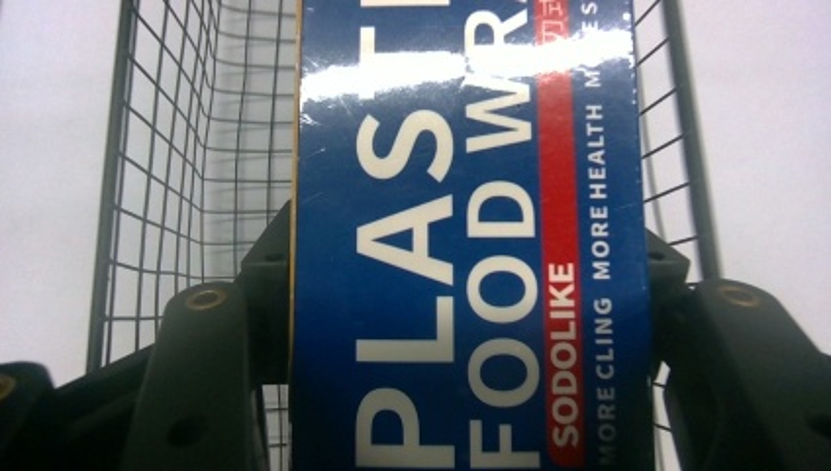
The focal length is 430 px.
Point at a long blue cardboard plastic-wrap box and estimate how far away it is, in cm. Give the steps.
Position in the image: (471, 354)
Endpoints: (296, 235), (643, 235)
Span in the image = 643 - 296 = 347 px
Physical span ~ 5.9 cm
Distance from the camera = focal length * physical span / span in the image = 430 * 5.9 / 347 = 7.3 cm
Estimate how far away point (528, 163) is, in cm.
7.3
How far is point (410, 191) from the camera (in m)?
0.07
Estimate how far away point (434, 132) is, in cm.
7.4
